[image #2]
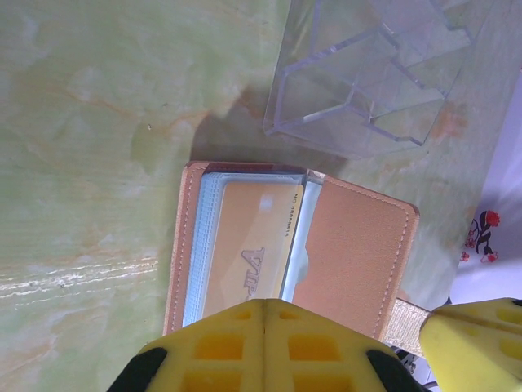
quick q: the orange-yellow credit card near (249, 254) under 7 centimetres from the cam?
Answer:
no
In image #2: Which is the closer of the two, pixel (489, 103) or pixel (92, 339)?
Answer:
pixel (92, 339)
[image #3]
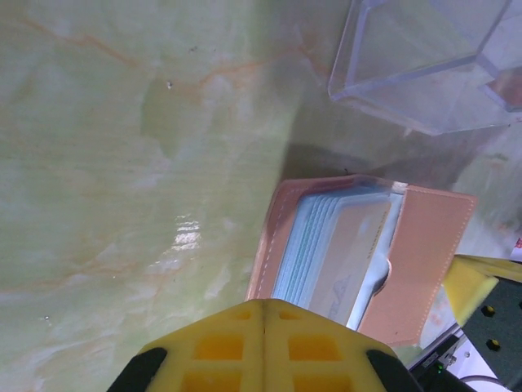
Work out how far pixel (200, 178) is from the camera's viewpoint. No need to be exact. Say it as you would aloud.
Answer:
ten centimetres
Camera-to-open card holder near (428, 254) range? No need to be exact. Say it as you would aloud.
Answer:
eighteen centimetres
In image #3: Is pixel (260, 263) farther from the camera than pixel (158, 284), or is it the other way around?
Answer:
pixel (260, 263)
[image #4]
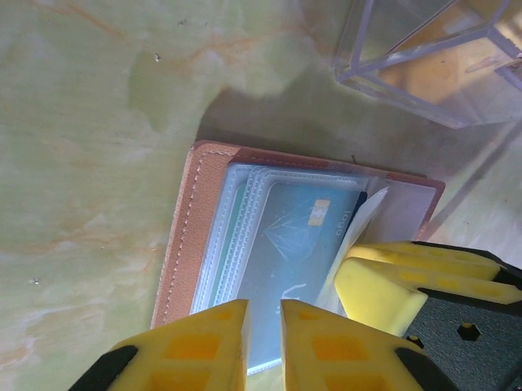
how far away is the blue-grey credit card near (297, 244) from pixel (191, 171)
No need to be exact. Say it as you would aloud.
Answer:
five centimetres
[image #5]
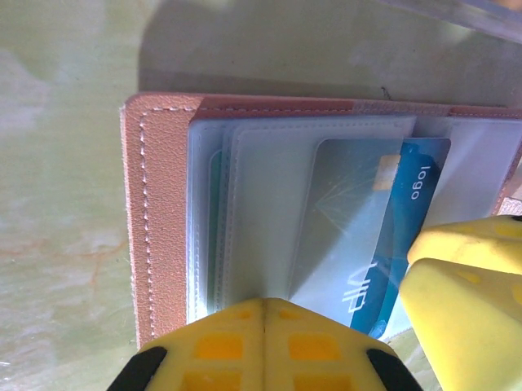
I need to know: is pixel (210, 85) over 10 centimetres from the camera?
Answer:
no
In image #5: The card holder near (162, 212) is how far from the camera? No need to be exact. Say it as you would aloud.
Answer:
seven centimetres
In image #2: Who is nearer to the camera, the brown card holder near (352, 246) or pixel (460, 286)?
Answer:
the brown card holder near (352, 246)
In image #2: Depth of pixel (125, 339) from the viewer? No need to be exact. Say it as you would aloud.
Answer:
fifteen centimetres
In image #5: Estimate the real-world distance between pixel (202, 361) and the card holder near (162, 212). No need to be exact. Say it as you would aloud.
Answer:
three centimetres
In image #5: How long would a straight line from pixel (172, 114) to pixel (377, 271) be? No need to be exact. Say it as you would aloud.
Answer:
nine centimetres
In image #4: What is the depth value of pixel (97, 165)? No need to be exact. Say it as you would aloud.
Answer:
nine centimetres
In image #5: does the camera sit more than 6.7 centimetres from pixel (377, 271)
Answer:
yes
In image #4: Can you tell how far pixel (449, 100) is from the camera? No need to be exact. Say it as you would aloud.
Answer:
sixteen centimetres
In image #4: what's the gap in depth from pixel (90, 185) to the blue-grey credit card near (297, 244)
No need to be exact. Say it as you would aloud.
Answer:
four centimetres
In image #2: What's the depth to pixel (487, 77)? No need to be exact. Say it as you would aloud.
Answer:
forty-four centimetres
